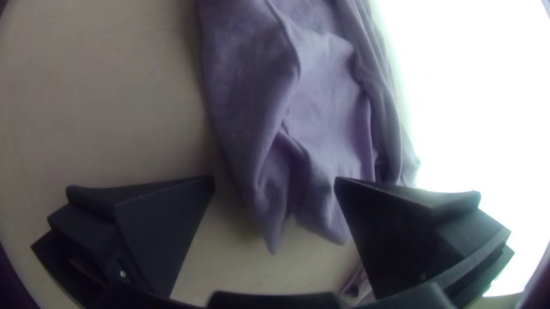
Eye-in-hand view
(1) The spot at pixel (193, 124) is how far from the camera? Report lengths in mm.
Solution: approx. 107 millimetres
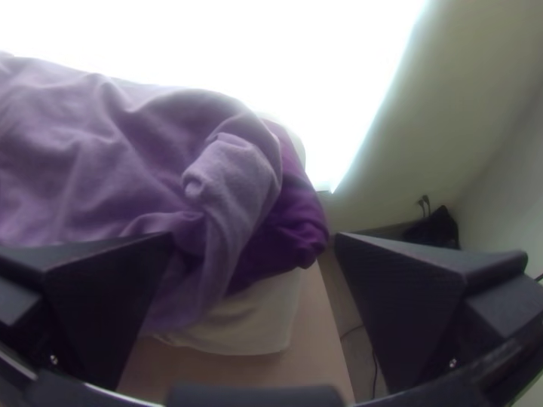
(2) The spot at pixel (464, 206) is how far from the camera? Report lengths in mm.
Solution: approx. 1114 millimetres
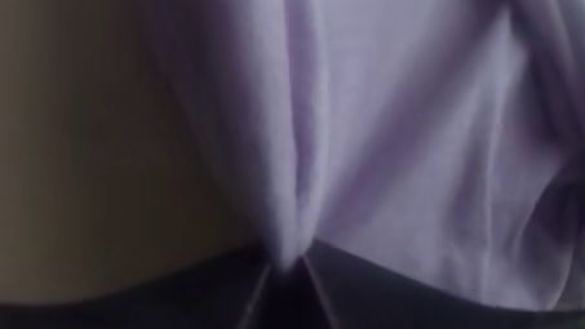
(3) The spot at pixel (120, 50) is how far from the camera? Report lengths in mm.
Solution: approx. 136 millimetres
